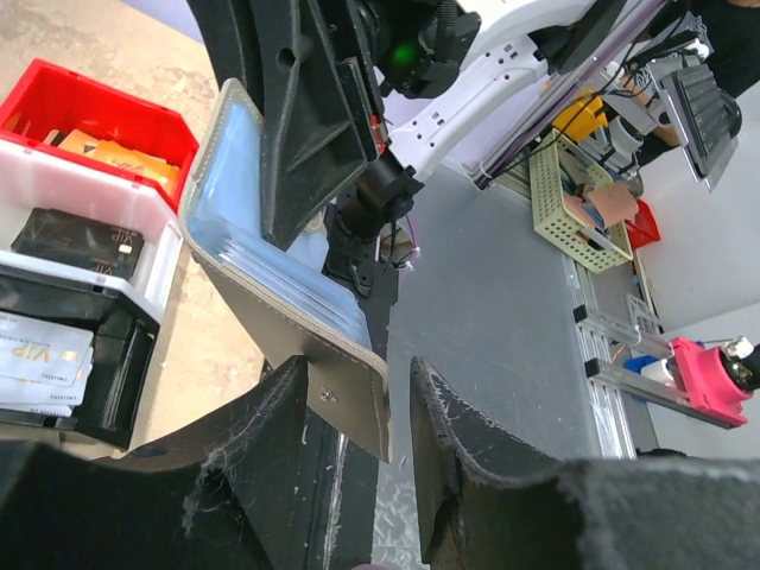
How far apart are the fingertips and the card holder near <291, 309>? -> 3.1 centimeters
